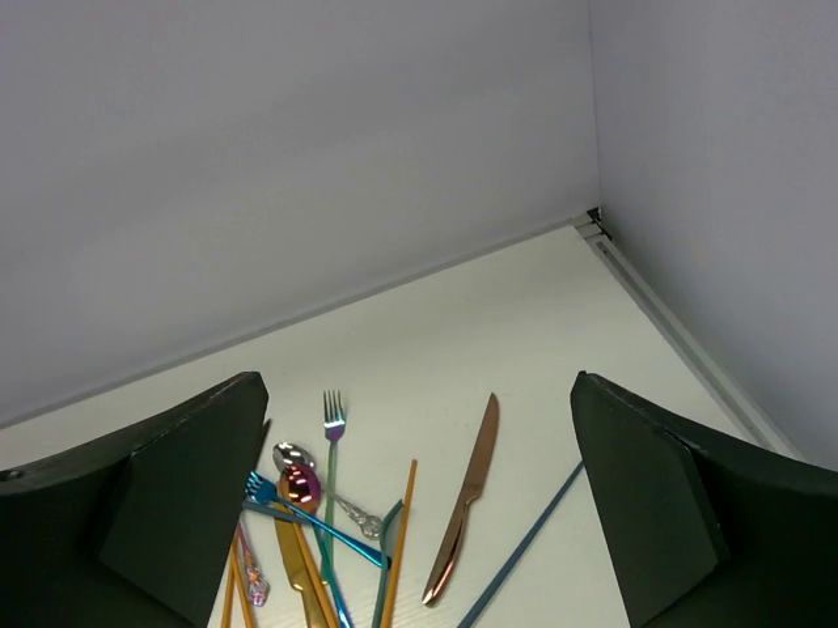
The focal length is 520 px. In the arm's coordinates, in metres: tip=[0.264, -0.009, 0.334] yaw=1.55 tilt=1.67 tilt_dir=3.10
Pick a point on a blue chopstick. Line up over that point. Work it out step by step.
Blue chopstick: pixel (513, 559)
Where the gripper would land: below the picture
Offset right in the picture ~ -0.016 m
Offset up in the picture ~ 0.076 m
Picture right, in the arm's axes = (cos(yaw), sin(yaw)) = (cos(1.55), sin(1.55)) = (0.021, 1.000)
Picture up, in the arm's axes = (-sin(yaw), cos(yaw)) = (-1.000, 0.021)
Move = offset right * picture right + offset up * picture up = -0.016 * (0.021, 1.000) + 0.076 * (-1.000, 0.021) = (-0.076, -0.014) m
Goal = tip + move = (0.264, -0.009) + (-0.076, -0.014) = (0.188, -0.023) m
Length of the move = sqrt((-0.076)**2 + (-0.014)**2) = 0.077 m
Already lined up (within 0.02 m)? 0.077 >= 0.02, so no
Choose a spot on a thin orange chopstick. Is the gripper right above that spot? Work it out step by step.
Thin orange chopstick: pixel (411, 478)
Where the gripper would land: below the picture
Offset right in the picture ~ -0.105 m
Offset up in the picture ~ 0.163 m
Picture right, in the arm's axes = (cos(yaw), sin(yaw)) = (cos(1.55), sin(1.55)) = (0.021, 1.000)
Picture up, in the arm's axes = (-sin(yaw), cos(yaw)) = (-1.000, 0.021)
Move = offset right * picture right + offset up * picture up = -0.105 * (0.021, 1.000) + 0.163 * (-1.000, 0.021) = (-0.165, -0.102) m
Goal = tip + move = (0.264, -0.009) + (-0.165, -0.102) = (0.099, -0.111) m
Length of the move = sqrt((-0.165)**2 + (-0.102)**2) = 0.194 m
Lined up (within 0.02 m)? 0.194 >= 0.02, so no
